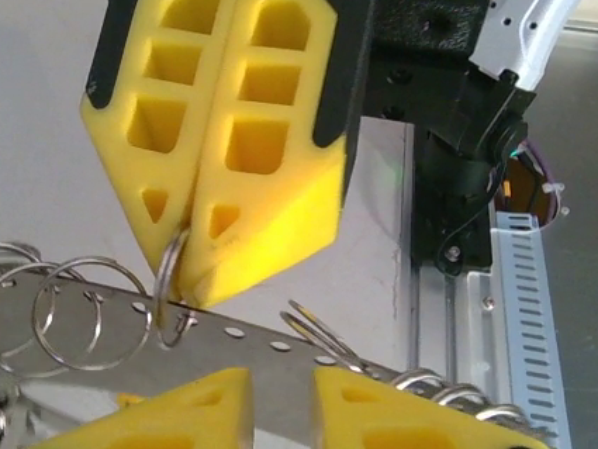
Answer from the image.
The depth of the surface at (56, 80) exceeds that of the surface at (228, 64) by 51.8 cm.
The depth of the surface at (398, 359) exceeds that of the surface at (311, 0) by 34.7 cm.
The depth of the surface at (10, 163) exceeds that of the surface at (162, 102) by 44.3 cm.
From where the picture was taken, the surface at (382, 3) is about 13.4 cm away.
